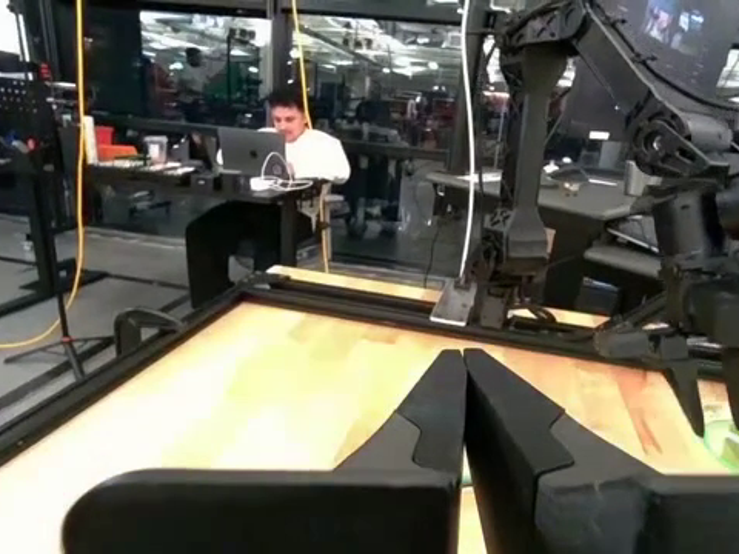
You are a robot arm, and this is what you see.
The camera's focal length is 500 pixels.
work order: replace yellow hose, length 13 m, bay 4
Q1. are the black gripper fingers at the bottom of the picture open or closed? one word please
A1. closed

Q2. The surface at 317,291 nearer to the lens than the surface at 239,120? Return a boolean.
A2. True

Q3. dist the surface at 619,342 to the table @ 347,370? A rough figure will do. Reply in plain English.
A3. Best guess: 0.3m.

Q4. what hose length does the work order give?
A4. the work order gives a hose length of 13 m.

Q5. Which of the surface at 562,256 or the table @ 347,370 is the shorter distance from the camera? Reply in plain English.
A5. That's the table @ 347,370.

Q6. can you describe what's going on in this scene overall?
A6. it looks like a robotics workspace, with a light wooden tabletop in front and a black robot arm on the right. a person in a white top is sitting at a desk in the background. behind them are big windows or glass panels with a brightly lit area showing in them.

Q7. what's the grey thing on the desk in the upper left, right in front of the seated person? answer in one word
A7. laptop

